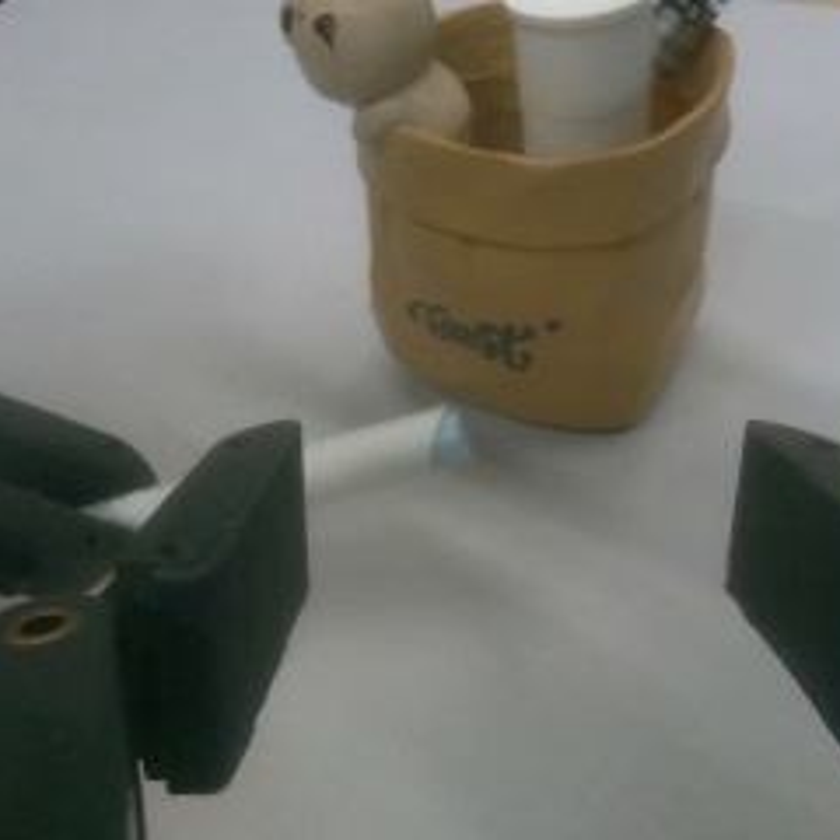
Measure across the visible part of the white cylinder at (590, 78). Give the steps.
True size ≈ 2.3 cm
Endpoints: (519, 78), (652, 78)
Apparent size = 652 - 519 = 133 px
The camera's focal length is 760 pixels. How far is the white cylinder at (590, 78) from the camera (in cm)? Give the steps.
Distance from the camera = focal length × true size / apparent size = 760 × 2.3 / 133 = 13.1 cm
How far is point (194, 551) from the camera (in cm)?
6.8
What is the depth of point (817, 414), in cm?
18.5
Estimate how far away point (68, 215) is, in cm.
29.8
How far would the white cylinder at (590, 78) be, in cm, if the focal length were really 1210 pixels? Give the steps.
Distance from the camera = focal length × true size / apparent size = 1210 × 2.3 / 133 = 20.9 cm
